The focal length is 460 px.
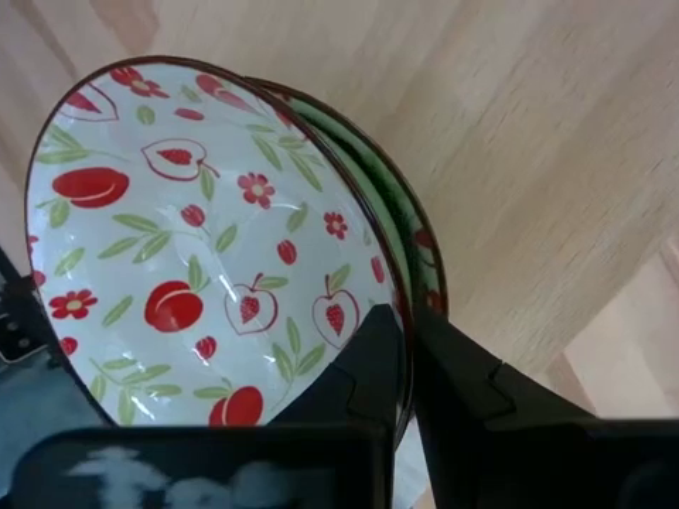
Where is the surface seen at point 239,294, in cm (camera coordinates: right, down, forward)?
(-3.1, 1.2, 14.5)

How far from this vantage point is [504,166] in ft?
0.50

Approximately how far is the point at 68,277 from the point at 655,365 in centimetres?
33.2

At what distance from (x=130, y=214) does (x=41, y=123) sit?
329mm

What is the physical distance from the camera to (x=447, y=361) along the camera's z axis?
78mm

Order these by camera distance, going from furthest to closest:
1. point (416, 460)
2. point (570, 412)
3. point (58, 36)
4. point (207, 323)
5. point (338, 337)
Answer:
1. point (58, 36)
2. point (416, 460)
3. point (207, 323)
4. point (338, 337)
5. point (570, 412)

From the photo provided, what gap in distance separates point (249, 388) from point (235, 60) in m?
0.12

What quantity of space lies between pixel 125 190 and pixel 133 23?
269 millimetres

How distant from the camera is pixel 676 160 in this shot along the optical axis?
0.440 feet

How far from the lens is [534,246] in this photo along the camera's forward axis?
0.15 meters

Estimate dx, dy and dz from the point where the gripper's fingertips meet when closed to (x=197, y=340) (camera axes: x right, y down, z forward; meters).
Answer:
(-0.062, 0.009, 0.040)

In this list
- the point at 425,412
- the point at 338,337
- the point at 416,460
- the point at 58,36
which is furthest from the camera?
the point at 58,36

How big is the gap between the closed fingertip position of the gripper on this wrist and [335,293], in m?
0.03

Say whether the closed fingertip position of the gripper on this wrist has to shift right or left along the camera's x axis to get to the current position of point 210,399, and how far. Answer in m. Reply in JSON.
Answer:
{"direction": "left", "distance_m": 0.056}

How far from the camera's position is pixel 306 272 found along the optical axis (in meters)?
0.13

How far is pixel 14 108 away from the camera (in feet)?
1.32

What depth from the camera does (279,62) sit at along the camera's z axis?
169 mm

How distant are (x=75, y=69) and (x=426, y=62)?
334 millimetres

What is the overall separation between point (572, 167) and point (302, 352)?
0.342 feet

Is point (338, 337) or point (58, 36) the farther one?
point (58, 36)

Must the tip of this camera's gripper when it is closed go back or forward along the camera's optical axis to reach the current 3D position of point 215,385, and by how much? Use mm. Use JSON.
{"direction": "forward", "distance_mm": 35}

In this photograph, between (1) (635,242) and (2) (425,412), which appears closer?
(2) (425,412)

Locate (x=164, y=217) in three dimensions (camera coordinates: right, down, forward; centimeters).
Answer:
(-5.3, -1.2, 14.4)

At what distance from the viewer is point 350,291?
0.12 m

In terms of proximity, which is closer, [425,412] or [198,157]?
[425,412]

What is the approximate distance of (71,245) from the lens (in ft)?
0.47

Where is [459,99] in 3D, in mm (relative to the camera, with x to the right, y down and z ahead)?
(40, -52, 151)
